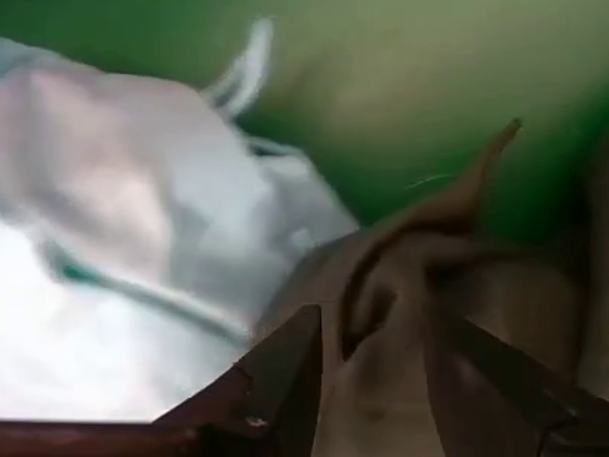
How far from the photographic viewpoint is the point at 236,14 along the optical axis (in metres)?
0.215

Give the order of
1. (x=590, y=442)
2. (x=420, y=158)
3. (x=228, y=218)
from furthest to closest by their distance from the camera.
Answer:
1. (x=420, y=158)
2. (x=228, y=218)
3. (x=590, y=442)

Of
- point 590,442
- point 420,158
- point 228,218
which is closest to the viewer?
point 590,442

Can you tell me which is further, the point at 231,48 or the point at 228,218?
the point at 231,48

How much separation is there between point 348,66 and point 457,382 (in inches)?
6.32

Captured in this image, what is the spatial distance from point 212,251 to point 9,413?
11.3 centimetres

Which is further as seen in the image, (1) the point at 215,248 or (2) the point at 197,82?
(2) the point at 197,82

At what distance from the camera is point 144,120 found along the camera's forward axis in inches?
6.04

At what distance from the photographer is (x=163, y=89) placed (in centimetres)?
16.2

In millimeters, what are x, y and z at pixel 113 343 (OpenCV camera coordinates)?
(-63, 38, 157)

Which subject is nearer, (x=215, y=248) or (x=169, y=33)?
(x=215, y=248)

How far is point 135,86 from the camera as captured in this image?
6.48 inches

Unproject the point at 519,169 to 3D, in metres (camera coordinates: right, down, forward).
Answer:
(0.091, -0.025, 0.201)

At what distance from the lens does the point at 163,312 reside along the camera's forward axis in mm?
153

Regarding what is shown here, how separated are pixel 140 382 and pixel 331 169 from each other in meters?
0.119

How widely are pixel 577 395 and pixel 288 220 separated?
0.104 meters

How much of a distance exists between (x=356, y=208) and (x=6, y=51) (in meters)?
0.164

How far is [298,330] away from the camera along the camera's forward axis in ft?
0.289

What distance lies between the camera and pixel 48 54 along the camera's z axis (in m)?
0.211

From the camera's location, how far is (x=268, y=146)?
15.7cm

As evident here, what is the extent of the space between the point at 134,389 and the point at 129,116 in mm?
92

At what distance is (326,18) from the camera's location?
20.6 centimetres

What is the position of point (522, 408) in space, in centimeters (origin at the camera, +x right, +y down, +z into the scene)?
(2.8, 2.3, 6.0)
